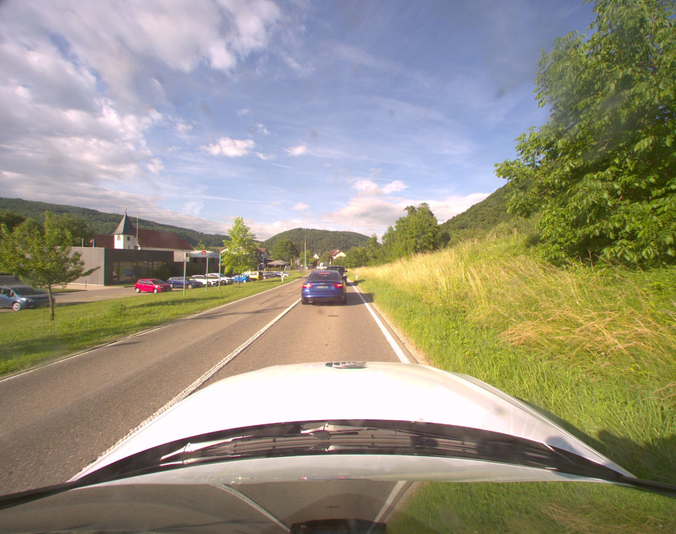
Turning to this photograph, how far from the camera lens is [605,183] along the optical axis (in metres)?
5.17

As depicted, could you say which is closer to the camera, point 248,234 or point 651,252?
point 651,252

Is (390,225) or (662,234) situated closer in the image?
(662,234)

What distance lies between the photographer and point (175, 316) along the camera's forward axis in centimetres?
817

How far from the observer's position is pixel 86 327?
8011 mm

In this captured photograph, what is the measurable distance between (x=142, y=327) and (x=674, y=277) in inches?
464

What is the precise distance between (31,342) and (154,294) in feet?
71.1

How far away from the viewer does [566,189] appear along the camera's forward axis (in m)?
6.22

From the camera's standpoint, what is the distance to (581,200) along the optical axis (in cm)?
544

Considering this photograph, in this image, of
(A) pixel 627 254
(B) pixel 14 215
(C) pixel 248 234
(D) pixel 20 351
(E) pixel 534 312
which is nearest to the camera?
(E) pixel 534 312

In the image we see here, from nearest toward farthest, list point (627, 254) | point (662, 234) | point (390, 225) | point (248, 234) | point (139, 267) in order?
point (662, 234) → point (627, 254) → point (248, 234) → point (390, 225) → point (139, 267)

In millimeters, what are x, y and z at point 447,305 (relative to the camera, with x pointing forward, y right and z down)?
(7506, 3100, 1169)

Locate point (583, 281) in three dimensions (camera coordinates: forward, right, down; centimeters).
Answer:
(494, 470, 31)

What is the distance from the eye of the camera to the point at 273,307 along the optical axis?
376 inches

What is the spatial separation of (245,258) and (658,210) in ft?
101

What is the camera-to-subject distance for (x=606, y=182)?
5645 millimetres

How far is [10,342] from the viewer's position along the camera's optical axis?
6513 mm

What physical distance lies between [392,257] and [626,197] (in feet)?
78.5

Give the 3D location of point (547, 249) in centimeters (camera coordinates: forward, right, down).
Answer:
(699, 566, -43)

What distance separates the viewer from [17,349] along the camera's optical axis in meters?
5.82

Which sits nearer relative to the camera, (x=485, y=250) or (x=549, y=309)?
(x=549, y=309)

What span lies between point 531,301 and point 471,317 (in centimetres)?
119

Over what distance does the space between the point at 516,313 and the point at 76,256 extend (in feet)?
56.4
